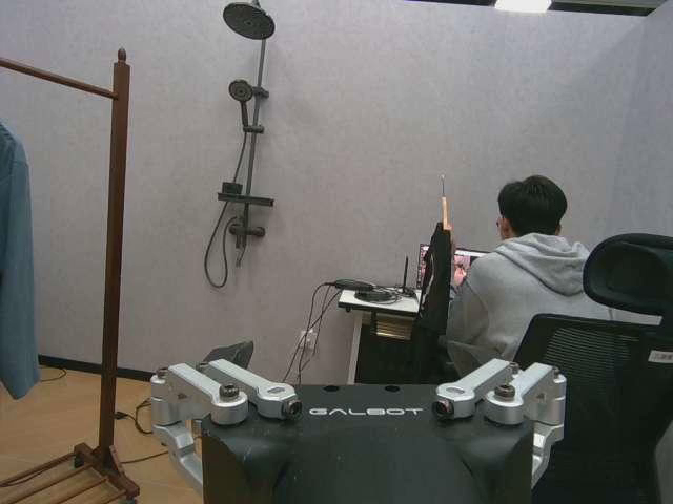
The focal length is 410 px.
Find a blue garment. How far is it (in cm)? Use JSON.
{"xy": [19, 373], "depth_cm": 100.9}
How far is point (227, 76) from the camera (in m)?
2.186
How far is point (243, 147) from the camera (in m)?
2.202
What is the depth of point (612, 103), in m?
2.010
